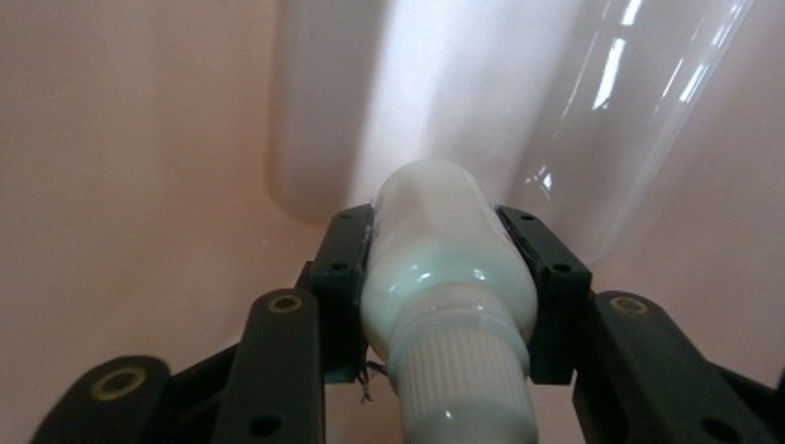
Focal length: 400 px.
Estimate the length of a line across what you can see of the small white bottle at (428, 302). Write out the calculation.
Physical size ~ 3.2 cm
Edges: (361, 302), (535, 302)
Apparent size = 535 - 361 = 174 px
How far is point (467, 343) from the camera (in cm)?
6.0
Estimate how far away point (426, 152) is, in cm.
15.1
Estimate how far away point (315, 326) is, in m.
0.066
